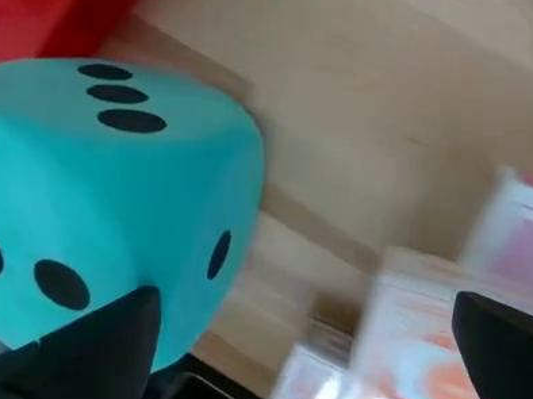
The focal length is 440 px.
How far does the camera sit from the die in centimeters? Round it.
9 centimetres
Does the end effector have to travel left to line up with the die? Return a boolean.
true
Quick one: in the hand's frame, is the die up or down from the tool line, and how far in centimeters? Round it.
up by 3 centimetres
